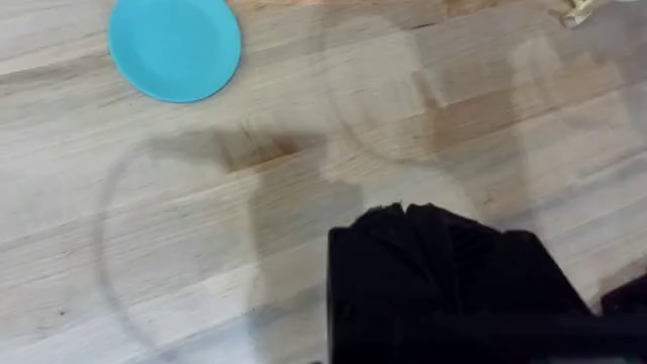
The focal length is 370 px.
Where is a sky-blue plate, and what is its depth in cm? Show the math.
Pixel: (174, 48)
Endpoints: (109, 51), (241, 51)
Span in pixels = 241 - 109 = 132 px
True span ~ 11.5 cm
Distance = focal length * true span / span in pixels = 370 * 11.5 / 132 = 32.2 cm
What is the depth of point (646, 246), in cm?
48.4
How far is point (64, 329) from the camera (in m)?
0.331
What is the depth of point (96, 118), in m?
0.333
